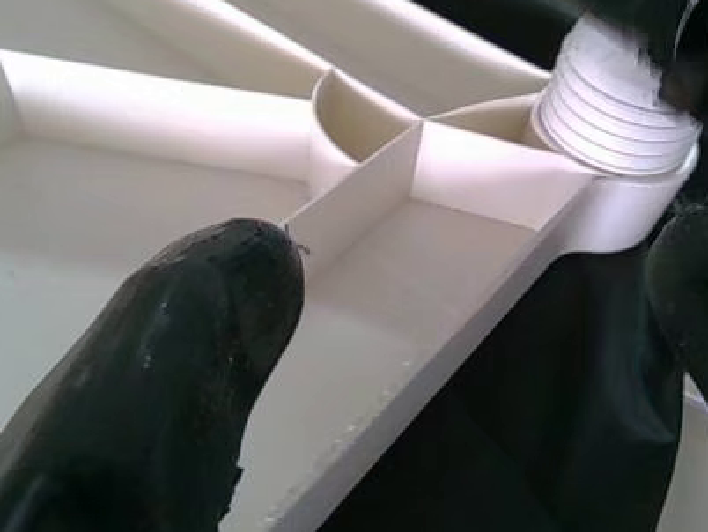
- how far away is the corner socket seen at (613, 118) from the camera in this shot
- approx. 0.219 meters
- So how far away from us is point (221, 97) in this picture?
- approx. 0.232 meters
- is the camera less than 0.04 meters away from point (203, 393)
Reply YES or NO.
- NO
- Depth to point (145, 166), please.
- approx. 0.246 meters
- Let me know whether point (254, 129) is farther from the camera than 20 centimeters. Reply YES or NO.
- YES
